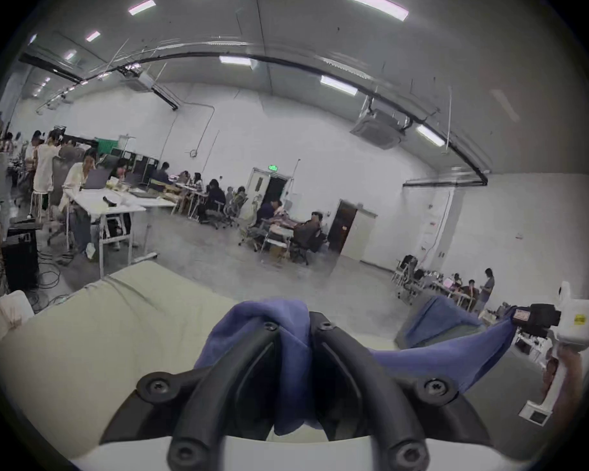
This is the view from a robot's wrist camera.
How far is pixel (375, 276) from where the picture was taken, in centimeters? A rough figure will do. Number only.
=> 578
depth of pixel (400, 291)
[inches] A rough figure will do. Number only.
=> 188
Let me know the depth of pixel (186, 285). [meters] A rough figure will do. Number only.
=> 1.02
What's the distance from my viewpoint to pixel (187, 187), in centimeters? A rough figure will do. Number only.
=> 429
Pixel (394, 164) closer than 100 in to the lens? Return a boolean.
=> false
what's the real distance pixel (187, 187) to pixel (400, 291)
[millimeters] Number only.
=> 6787
